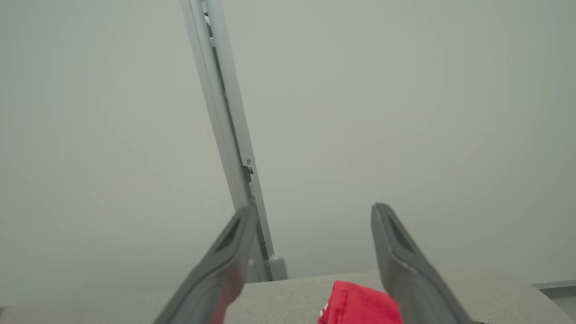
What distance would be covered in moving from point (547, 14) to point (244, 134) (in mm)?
645

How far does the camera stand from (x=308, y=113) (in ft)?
2.056

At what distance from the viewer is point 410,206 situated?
656 mm

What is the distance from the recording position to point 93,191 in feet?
2.352

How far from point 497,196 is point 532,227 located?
133 millimetres

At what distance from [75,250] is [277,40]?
0.738 metres

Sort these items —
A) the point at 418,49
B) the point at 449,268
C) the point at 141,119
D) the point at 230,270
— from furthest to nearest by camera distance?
the point at 141,119 > the point at 418,49 > the point at 449,268 > the point at 230,270

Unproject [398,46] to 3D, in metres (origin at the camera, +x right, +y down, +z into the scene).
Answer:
(0.217, -0.227, 0.573)

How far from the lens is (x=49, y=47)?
2.083 ft

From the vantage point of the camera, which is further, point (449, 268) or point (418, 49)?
point (418, 49)

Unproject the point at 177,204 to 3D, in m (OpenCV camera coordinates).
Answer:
(-0.265, 0.103, 0.707)

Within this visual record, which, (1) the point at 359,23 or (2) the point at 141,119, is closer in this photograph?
(1) the point at 359,23

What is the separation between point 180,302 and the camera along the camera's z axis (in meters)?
0.068

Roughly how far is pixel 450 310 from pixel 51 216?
0.940m

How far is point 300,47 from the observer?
594 millimetres

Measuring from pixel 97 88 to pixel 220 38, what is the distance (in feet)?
0.940

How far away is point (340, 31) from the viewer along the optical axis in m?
0.579

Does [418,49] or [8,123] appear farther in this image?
[8,123]

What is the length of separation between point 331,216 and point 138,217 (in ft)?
1.552

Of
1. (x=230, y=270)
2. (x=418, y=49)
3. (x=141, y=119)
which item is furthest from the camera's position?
(x=141, y=119)

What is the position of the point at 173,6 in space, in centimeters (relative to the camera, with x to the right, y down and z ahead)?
(-21.9, -29.8, 59.4)

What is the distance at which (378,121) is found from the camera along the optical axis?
2.014 ft

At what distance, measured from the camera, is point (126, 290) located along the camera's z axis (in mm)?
791
